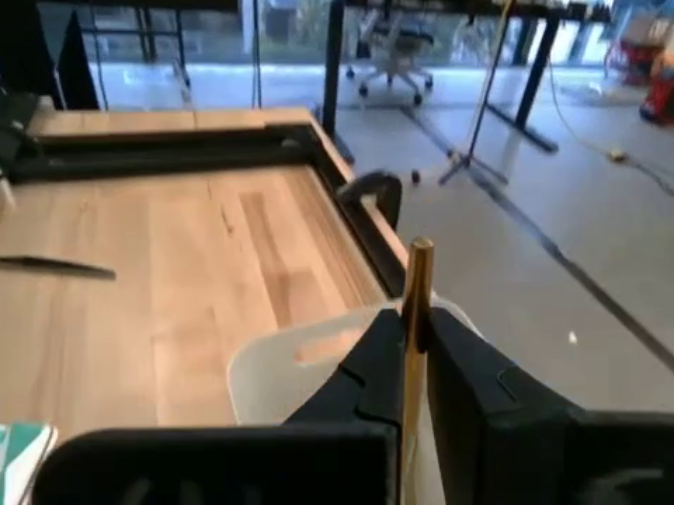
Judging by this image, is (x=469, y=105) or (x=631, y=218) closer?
(x=631, y=218)

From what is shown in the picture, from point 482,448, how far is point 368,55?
137.97 inches

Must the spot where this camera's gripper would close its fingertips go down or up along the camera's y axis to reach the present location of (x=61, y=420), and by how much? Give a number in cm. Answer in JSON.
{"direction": "down", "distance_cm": 7.9}

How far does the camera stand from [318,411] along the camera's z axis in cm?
6.1

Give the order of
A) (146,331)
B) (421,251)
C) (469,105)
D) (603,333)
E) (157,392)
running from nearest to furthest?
(421,251)
(157,392)
(146,331)
(603,333)
(469,105)

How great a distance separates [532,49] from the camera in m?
3.401

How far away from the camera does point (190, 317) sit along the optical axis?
1.128 feet

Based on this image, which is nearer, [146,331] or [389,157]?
[146,331]

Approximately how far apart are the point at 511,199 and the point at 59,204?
2175 millimetres

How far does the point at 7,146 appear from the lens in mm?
466

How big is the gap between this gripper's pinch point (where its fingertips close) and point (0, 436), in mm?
156

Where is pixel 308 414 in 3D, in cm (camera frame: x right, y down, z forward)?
(-0.4, 2.1, 6.1)

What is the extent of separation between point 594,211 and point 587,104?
174.6 centimetres

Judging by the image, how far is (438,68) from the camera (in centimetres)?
344.0

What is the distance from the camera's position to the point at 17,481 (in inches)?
6.39

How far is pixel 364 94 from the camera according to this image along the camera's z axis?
3178 millimetres

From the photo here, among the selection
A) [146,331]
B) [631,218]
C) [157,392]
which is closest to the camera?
[157,392]

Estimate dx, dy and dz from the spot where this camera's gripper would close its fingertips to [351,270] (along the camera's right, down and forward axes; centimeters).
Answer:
(-0.5, -0.3, 29.2)

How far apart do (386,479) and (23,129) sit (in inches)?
23.13

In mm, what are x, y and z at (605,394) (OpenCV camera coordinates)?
(841, 446, 1357)

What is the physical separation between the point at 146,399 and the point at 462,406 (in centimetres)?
26.9

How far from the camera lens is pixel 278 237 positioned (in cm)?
42.9

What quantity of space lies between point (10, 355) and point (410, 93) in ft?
11.247

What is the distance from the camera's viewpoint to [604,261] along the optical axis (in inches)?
75.35

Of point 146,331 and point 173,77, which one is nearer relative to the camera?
point 146,331

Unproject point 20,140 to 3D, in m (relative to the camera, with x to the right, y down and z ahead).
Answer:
(-0.319, -0.113, 0.480)

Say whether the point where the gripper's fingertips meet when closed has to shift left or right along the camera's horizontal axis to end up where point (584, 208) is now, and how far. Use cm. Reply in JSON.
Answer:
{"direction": "right", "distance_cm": 126.7}
